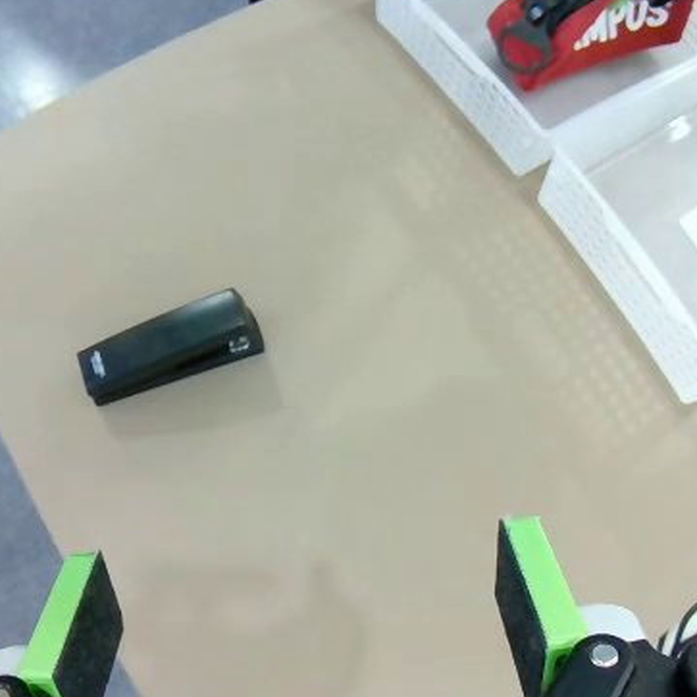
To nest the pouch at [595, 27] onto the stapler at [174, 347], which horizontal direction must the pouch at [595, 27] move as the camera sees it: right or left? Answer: left
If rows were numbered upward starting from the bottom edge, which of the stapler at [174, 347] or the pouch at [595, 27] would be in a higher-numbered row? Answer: the pouch
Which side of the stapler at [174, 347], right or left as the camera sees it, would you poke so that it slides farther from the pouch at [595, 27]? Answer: right
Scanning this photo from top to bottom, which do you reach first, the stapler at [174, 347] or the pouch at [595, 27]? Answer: the pouch
